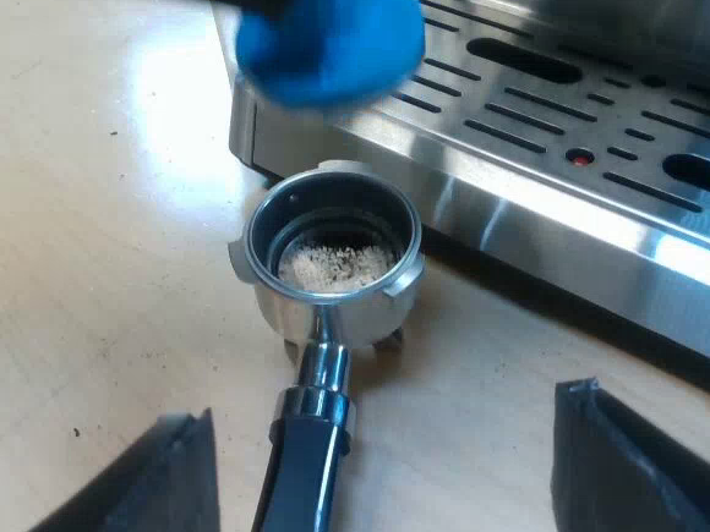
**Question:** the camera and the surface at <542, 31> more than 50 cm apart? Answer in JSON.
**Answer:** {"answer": false}

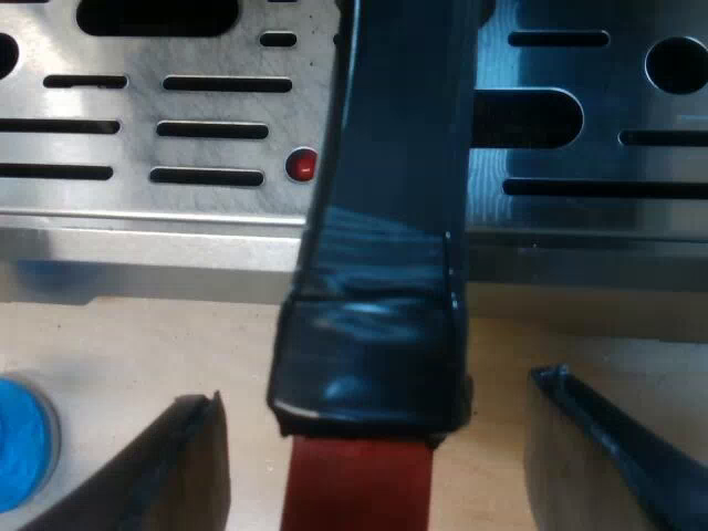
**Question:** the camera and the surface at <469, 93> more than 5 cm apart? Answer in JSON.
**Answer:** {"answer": true}

